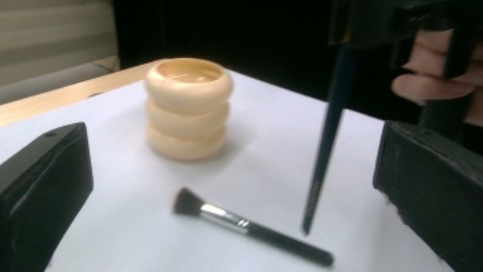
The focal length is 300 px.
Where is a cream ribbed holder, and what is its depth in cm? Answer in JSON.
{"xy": [198, 119], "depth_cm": 32.8}
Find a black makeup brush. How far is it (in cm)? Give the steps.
Location: (191, 206)
Edges: (177, 199), (329, 252)
Size in pixels = √((329 - 177)² + (252 - 199)²) = 161 px
Actual size ≈ 14.0 cm
Depth = focal length · actual size / size in pixels = 300 · 14.0 / 161 = 26.1 cm
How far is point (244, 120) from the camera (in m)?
0.46
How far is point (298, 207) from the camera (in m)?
0.31
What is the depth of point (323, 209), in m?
0.31
